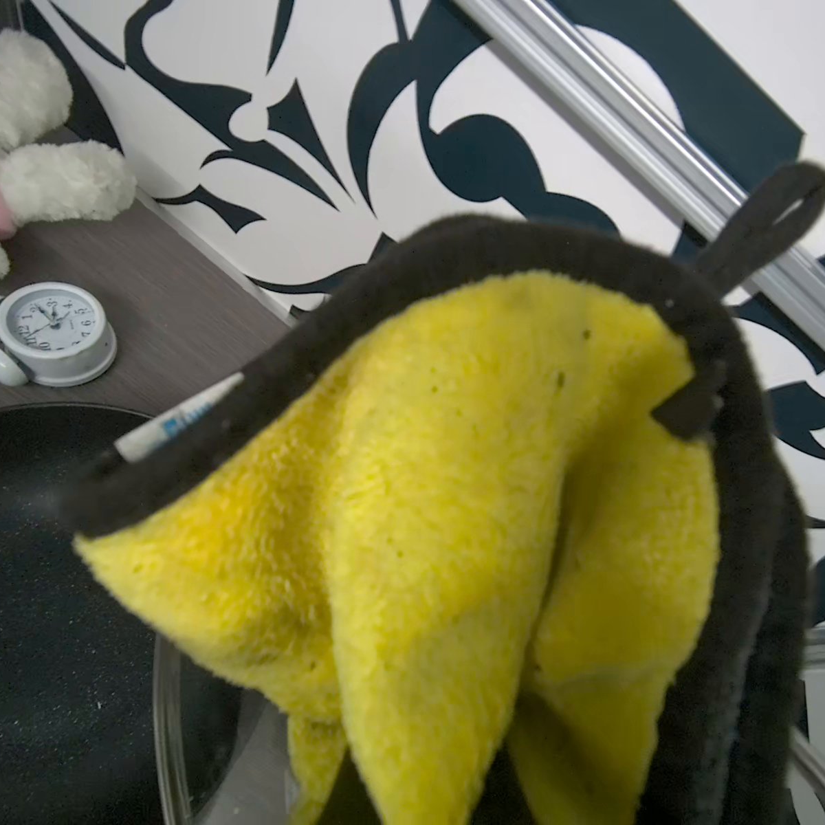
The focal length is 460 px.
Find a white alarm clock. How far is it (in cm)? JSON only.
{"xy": [49, 333], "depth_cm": 42.9}
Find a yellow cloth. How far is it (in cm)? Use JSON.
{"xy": [439, 565], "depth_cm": 6.7}
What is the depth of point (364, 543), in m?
0.068
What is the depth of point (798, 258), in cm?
33.5
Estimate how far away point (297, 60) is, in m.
0.423
